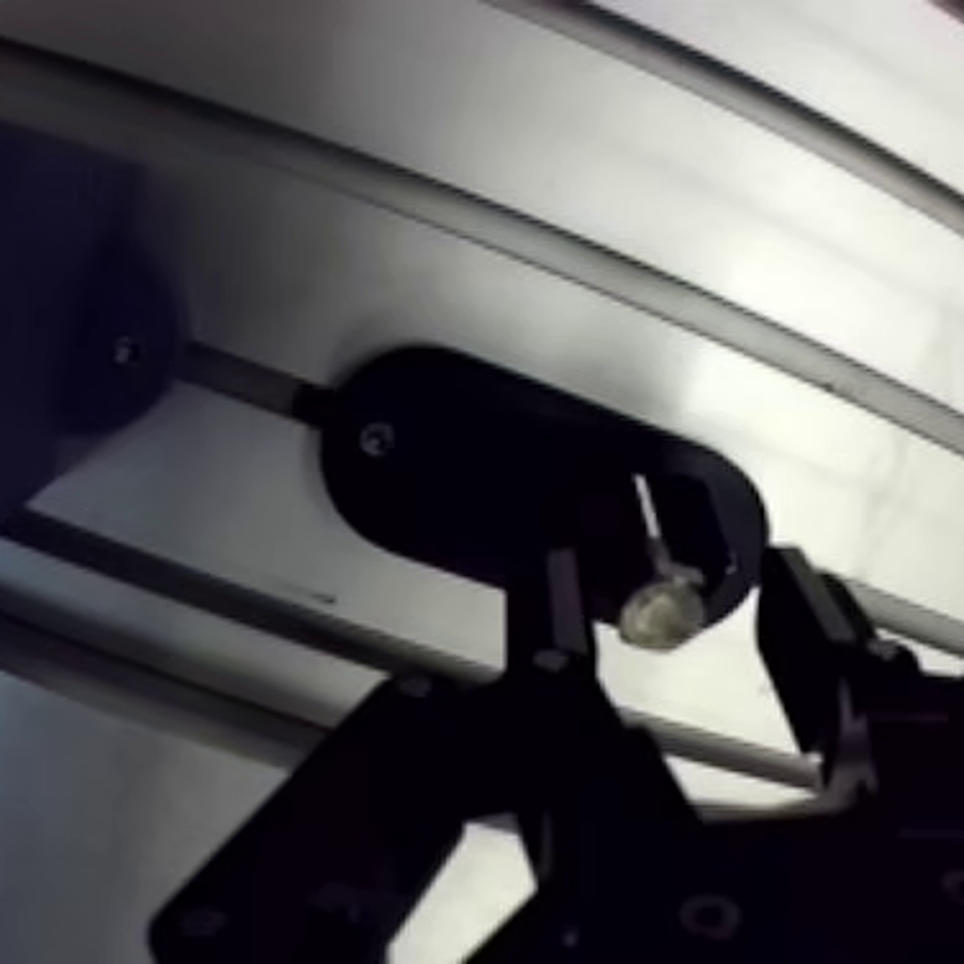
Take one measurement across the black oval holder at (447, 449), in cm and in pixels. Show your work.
Real span ≈ 4.5 cm
Opposite edges: (492, 589), (566, 395)
Span in the image = √((566 - 492)² + (589 - 395)²) = 208 px
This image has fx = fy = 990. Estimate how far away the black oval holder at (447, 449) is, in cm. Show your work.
Depth = focal length · real span / span in the image = 990 · 4.5 / 208 = 21.4 cm
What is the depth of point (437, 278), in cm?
20.6
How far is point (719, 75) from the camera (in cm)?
20.6
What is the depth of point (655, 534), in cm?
19.2
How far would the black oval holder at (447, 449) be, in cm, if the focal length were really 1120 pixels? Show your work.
Depth = focal length · real span / span in the image = 1120 · 4.5 / 208 = 24.2 cm
